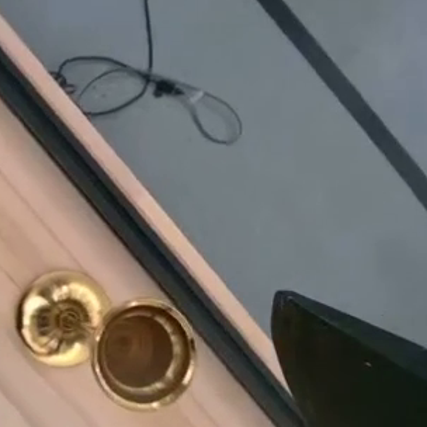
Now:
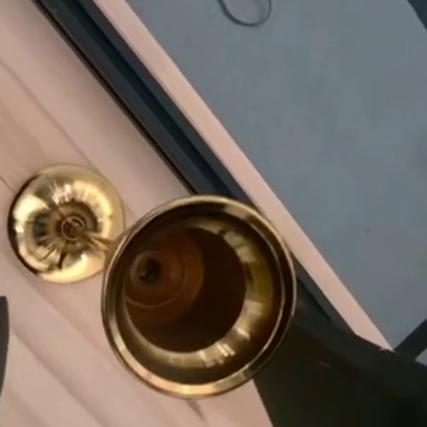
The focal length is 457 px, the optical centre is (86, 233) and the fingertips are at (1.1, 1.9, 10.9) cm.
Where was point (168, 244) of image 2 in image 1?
[130, 325]
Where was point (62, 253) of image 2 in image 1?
[60, 341]
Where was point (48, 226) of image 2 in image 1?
[49, 319]
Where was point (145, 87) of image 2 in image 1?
[125, 212]
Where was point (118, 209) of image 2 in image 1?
[105, 306]
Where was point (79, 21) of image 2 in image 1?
[74, 162]
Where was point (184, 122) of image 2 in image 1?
[156, 239]
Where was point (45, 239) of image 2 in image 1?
[46, 329]
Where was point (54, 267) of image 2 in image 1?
[52, 352]
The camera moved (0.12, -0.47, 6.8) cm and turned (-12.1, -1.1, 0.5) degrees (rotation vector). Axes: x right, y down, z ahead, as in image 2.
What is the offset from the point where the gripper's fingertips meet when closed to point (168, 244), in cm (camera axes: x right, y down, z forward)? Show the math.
Same point in image 1: (130, 325)
Lens distortion: small
Without the rotation = (130, 325) rotated by (12.1, 1.1, -0.5) degrees = (138, 227)
Disparity in x = 138 − 168 = -30 px
Pixels from centre = 138 − 86 = 52 px
Depth = (focal length × move right − pixels from centre × move ahead) ÷ disparity = (457 × 0.12 − 52 × 6.8) ÷ (-30) = (54.84 − 353.6) ÷ (-30) = -298.76 ÷ (-30) = 10.0 cm
Right of the camera = (x − centre x) × depth ÷ focal length = (168 − 86) × 10.0 ÷ 457 = 1.8 cm
Down from the camera = (y − centre y) × depth ÷ focal length = (244 − 233) × 10.0 ÷ 457 = 0.2 cm
Offset = (right, down, depth) − fingertips = (1.8, 0.2, 10.0) − (1.1, 1.9, 10.9) = (0.7, -1.7, -0.9) cm
Is that point where the fingertips would close? no
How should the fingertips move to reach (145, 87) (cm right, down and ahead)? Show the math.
Same point in image 1: (125, 212)
Lens distortion: small
Without the rotation = (125, 212) rotated by (12.1, 1.1, -0.5) degrees = (135, 112)
Disparity in y = 112 − 87 = 25 px
Pixels from centre = 112 − 233 = -121 px
Depth = (focal length × move down − pixels from centre × move ahead) ÷ disparity = (457 × (-0.47) − (-121) × 6.8) ÷ 25 = (-214.79 − (-822.8)) ÷ 25 = 608.01 ÷ 25 = 24.3 cm
Right of the camera = (x − centre x) × depth ÷ focal length = (145 − 86) × 24.3 ÷ 457 = 3.1 cm
Down from the camera = (y − centre y) × depth ÷ focal length = (87 − 233) × 24.3 ÷ 457 = -7.8 cm
Offset = (right, down, depth) − fingertips = (3.1, -7.8, 24.3) − (1.1, 1.9, 10.9) = (2.0, -9.7, 13.4) cm
Is that point where the fingertips would close? no
